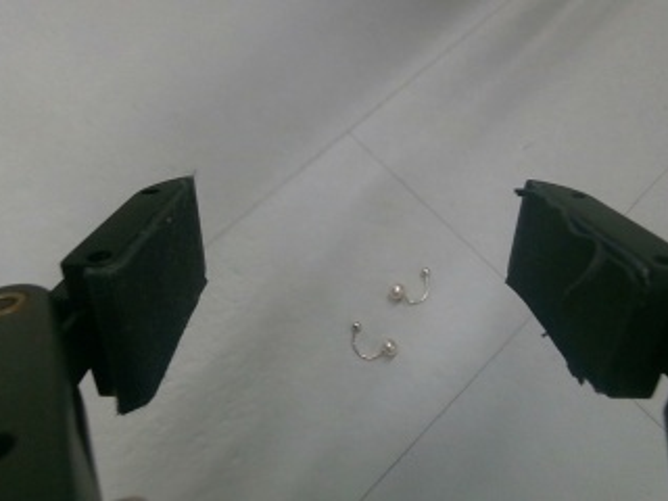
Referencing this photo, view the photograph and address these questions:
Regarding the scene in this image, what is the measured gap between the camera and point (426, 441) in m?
0.139

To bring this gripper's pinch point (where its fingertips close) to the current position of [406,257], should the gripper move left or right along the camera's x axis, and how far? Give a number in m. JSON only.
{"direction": "right", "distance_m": 0.022}

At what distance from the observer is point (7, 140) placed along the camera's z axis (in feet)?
0.551

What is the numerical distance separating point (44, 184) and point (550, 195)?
0.166 metres

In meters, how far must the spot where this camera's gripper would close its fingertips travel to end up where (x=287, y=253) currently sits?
0.054

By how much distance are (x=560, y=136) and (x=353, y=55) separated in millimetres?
87

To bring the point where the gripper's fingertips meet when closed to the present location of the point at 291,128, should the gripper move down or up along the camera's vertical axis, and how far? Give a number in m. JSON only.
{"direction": "up", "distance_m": 0.042}

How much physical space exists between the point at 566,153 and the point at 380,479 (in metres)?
0.134

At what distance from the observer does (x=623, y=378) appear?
7.9 cm

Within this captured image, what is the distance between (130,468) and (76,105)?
5.28 inches

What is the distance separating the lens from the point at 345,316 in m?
0.151

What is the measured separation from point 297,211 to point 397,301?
4.7cm

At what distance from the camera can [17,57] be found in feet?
0.591

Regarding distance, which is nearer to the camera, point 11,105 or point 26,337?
point 26,337

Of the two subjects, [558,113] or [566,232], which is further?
[558,113]

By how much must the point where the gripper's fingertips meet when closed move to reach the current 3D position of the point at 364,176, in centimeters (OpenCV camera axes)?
(0.8, -2.3, 6.0)

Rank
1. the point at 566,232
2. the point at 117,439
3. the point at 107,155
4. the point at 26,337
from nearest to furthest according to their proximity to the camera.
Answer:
the point at 26,337 → the point at 566,232 → the point at 117,439 → the point at 107,155

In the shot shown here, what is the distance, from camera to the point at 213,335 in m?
0.148

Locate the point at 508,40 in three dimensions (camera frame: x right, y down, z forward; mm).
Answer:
(72, -87, 187)

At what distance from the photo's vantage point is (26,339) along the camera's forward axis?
0.064m

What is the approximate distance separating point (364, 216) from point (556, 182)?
0.073 metres

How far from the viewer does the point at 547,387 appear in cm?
14.6

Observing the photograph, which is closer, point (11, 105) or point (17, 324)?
point (17, 324)

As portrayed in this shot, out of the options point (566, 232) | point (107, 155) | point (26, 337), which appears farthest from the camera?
point (107, 155)

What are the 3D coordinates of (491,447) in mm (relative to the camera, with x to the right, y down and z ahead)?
(48, 61, 139)

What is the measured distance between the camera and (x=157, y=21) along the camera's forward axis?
0.614 ft

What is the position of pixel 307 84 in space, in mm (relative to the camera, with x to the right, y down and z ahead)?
(-10, -66, 179)
